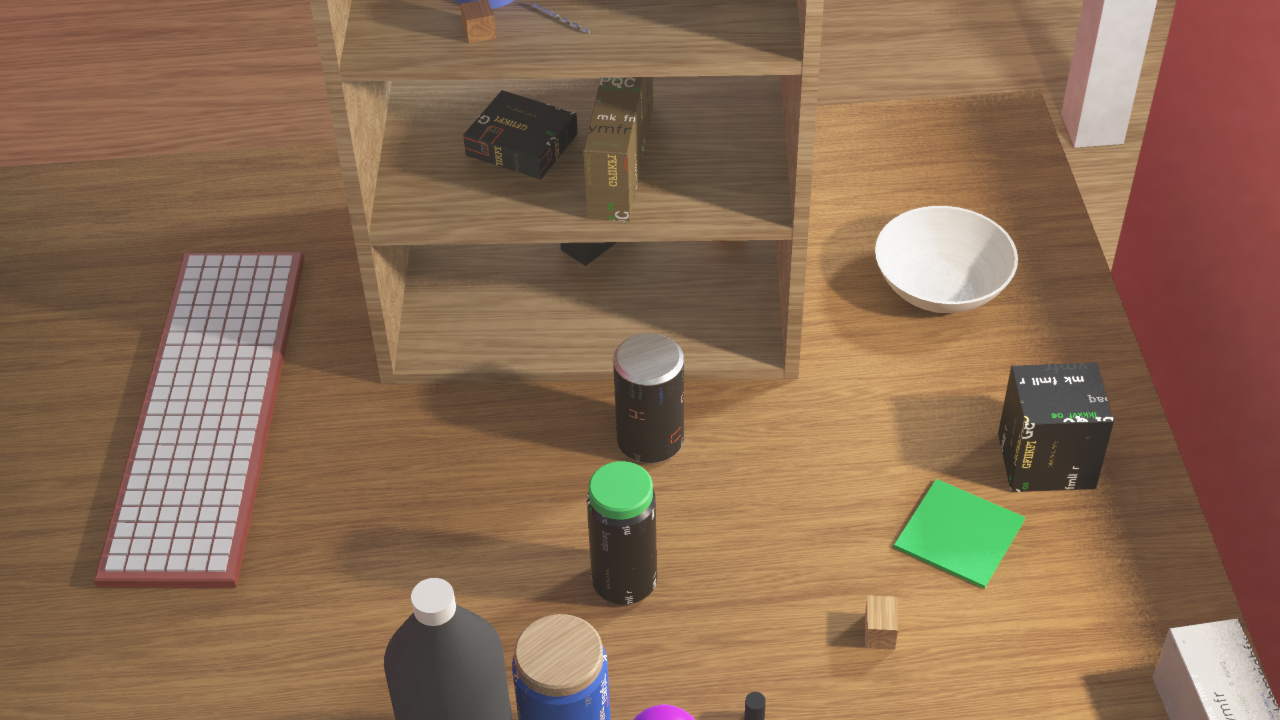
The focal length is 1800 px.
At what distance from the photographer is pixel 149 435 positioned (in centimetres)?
176.2

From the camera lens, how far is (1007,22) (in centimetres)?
365.7

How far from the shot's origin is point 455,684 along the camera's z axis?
4.236 feet

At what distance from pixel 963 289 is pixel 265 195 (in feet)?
2.561

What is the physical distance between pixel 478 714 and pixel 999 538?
0.582m

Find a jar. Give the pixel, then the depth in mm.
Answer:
(561, 671), 1409 mm

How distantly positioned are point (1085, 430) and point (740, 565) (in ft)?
1.115

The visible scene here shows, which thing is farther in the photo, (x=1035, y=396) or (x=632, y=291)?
(x=632, y=291)

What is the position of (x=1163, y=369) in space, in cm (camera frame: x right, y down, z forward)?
(64.2, 1.2, 220.6)

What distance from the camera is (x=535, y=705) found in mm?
1421

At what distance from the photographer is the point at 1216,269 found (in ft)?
6.578

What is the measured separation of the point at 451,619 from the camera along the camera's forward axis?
50.17 inches

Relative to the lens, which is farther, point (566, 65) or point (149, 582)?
point (149, 582)

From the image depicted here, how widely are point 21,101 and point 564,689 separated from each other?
255.5 centimetres

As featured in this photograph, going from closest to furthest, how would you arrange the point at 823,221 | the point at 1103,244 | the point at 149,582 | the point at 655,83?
1. the point at 149,582
2. the point at 655,83
3. the point at 823,221
4. the point at 1103,244

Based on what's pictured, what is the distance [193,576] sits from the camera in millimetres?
1649

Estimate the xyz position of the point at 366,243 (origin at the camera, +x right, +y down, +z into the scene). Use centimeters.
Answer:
(-25.6, -10.9, 168.1)

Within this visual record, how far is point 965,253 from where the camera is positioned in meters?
1.921
